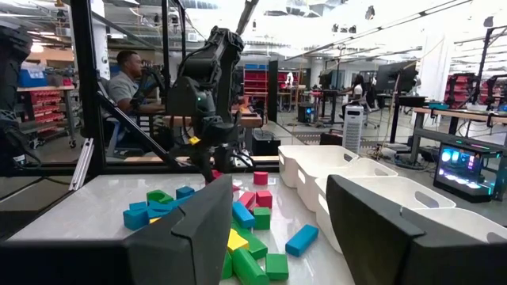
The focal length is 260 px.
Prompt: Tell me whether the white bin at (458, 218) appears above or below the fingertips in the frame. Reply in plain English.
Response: In the frame, the white bin at (458, 218) is below the fingertips.

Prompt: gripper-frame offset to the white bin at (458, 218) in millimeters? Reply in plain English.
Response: 293 millimeters to the right, 183 millimeters down and 217 millimeters forward to reach the white bin at (458, 218).

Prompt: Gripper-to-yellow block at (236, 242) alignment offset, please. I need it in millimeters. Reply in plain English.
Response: Needs 36 millimeters to the left and 216 millimeters down to point at the yellow block at (236, 242).

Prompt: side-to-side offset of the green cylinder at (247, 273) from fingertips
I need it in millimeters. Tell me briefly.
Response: Something like 18 millimeters to the left.

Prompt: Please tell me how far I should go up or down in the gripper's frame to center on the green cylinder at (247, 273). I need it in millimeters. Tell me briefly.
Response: I'd say 214 millimeters down.

